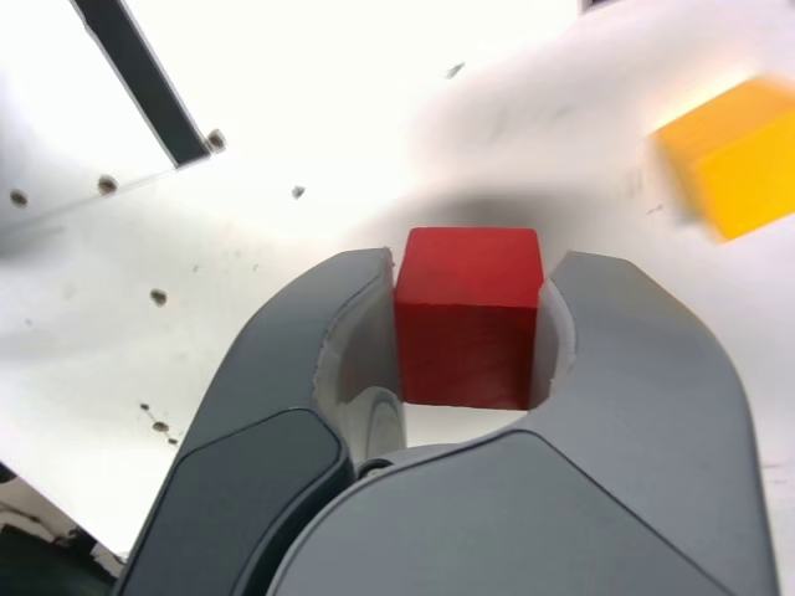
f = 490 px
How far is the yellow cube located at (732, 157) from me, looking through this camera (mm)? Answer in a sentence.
The camera is 169 millimeters from the yellow cube located at (732, 157).

